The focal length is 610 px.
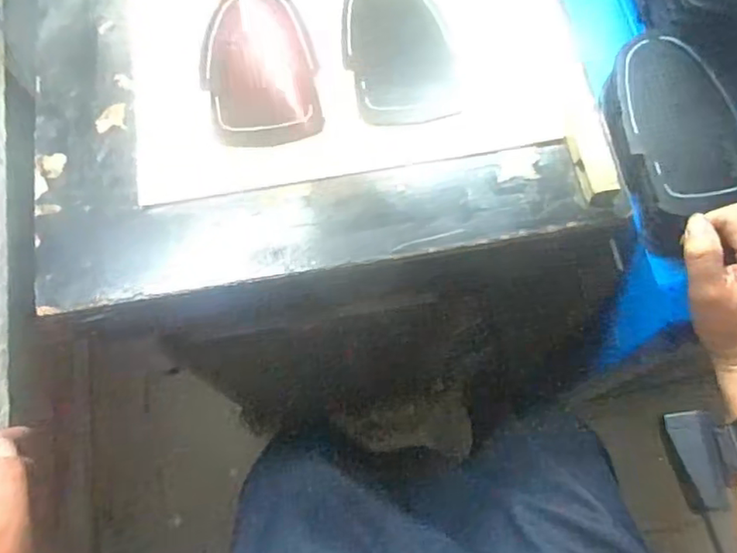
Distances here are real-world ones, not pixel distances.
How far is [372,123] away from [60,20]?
0.937 feet

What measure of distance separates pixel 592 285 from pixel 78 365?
887 millimetres

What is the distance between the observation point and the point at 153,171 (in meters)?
0.490

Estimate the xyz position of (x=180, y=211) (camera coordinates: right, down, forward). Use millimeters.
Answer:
(-141, -49, 480)

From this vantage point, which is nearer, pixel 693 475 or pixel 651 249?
pixel 693 475

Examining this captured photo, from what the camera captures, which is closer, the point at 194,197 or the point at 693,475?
the point at 693,475

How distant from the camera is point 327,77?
51.7 cm

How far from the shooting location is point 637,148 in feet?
1.554

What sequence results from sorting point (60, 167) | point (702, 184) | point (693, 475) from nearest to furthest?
point (693, 475) → point (702, 184) → point (60, 167)

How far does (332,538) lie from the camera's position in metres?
0.585

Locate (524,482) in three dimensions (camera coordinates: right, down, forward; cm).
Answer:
(16.0, 21.1, 61.2)

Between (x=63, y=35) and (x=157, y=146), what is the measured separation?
146 mm

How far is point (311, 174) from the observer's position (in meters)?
0.483

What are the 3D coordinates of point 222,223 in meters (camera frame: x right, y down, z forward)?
(-0.108, -0.039, 0.474)

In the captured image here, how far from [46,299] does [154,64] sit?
213 millimetres

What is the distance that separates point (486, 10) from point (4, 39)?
0.439 m

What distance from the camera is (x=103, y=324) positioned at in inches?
45.13

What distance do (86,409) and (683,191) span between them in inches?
40.26

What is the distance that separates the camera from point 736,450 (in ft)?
1.333

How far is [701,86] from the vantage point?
486 mm

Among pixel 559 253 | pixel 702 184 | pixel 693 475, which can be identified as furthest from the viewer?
pixel 559 253

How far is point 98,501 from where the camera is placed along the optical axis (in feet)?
3.544

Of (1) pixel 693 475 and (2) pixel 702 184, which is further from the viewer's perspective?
(2) pixel 702 184
